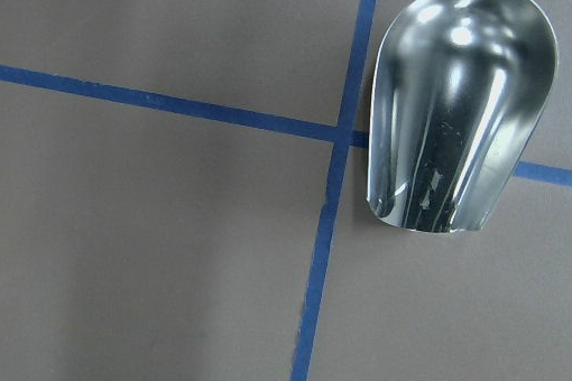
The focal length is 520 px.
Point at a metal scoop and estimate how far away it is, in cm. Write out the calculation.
Location: (455, 109)
Edge pixels: (394, 20), (555, 74)
Size in pixels = sqrt((555 - 394)**2 + (74 - 20)**2) = 170 px
Actual size ~ 9.2 cm
Depth = focal length * actual size / size in pixels = 520 * 9.2 / 170 = 28.1 cm
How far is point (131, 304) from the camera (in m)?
0.327
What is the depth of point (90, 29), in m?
0.338
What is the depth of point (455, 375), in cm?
31.6
